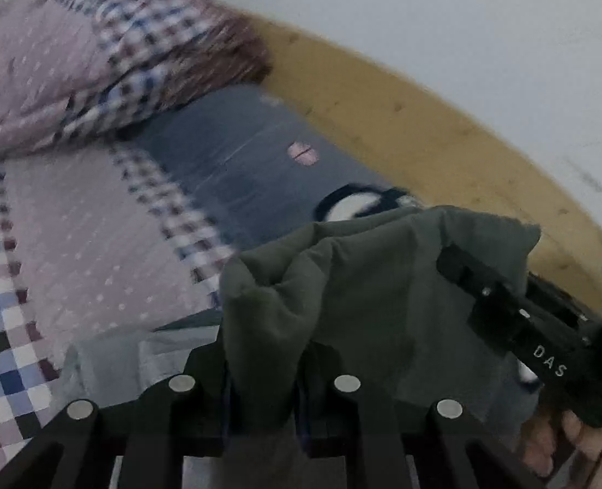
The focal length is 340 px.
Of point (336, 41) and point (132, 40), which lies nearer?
point (132, 40)

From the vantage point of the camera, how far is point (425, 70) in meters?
0.66

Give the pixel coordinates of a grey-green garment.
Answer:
[355, 291]

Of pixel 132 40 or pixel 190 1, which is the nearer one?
pixel 132 40

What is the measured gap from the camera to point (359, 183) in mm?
589

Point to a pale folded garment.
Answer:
(120, 351)

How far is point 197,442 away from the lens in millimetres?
63

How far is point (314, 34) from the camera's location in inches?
30.92

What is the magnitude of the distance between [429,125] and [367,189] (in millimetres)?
242

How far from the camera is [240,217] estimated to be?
0.57m

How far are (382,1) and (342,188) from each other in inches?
21.38

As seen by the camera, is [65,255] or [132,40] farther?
[132,40]

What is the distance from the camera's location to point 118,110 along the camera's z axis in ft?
1.80

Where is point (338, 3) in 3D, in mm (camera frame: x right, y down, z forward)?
(121, -640, 727)

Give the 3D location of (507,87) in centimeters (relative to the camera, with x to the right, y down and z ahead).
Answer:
(46.0, -32.9, 56.9)

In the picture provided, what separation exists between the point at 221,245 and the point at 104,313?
24.9 centimetres

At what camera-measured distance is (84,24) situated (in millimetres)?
421

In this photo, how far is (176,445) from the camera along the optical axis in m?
0.06

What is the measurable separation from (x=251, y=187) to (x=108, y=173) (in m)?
0.29
